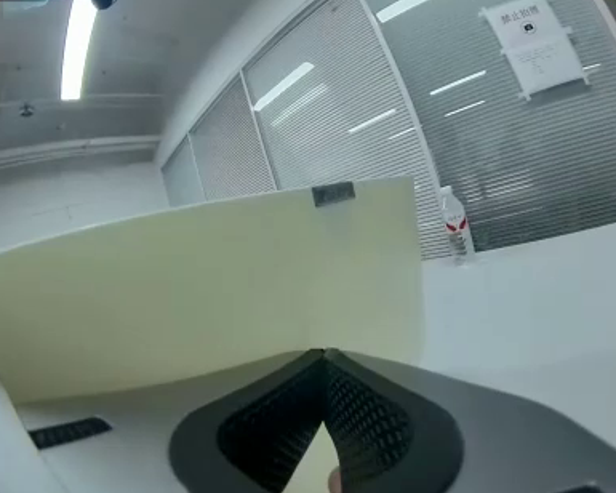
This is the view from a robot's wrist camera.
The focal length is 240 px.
Does the point at column 167, row 52 or the point at column 140, row 108 sit farther from the camera?
Answer:
The point at column 140, row 108.
I want the depth gap: how far behind the point at column 495, row 96 is the point at column 208, row 109?
Answer:
Roughly 1.25 metres.
Quick one: depth of the point at column 272, row 71?
Answer:
Roughly 1.49 metres.
what's the real distance the point at column 376, row 119 to the point at column 208, row 109
Answer:
Roughly 1.68 metres.
Depth-wise, which is further back, the point at column 410, row 93 or the point at column 376, row 119?
Answer:
The point at column 376, row 119.
